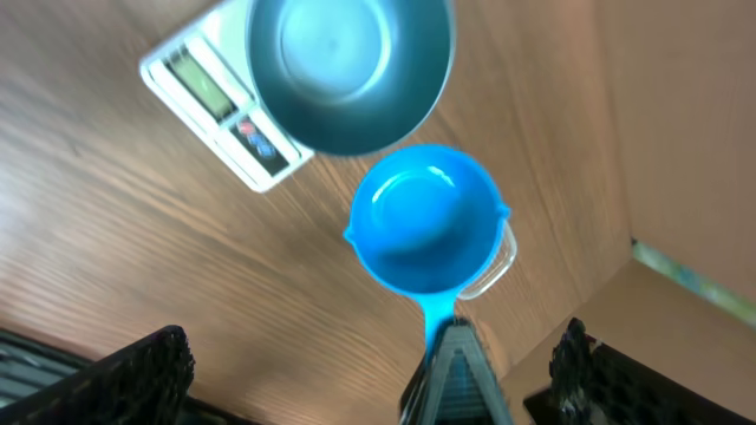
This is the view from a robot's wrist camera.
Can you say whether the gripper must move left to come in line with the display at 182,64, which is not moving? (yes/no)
yes
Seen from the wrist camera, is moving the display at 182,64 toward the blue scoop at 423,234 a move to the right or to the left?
right
